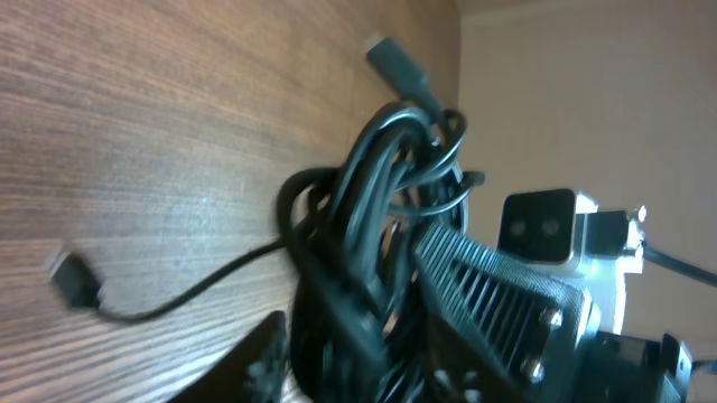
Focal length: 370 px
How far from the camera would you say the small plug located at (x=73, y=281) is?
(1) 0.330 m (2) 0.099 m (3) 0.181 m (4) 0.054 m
(3) 0.181 m
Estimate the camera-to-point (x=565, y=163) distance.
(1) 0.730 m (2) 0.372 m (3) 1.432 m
(1) 0.730 m
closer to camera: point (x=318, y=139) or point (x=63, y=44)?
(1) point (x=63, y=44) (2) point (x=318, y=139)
(1) point (x=63, y=44)
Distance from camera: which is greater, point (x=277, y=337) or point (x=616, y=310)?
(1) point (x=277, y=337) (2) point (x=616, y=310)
(2) point (x=616, y=310)
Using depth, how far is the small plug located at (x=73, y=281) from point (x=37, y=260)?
0.019 m
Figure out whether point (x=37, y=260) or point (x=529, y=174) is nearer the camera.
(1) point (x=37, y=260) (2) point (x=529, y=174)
(1) point (x=37, y=260)
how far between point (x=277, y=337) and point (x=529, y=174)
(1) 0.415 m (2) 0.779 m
(2) 0.779 m
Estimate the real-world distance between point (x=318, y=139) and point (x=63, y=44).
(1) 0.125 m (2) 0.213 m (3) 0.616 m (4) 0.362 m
(2) 0.213 m
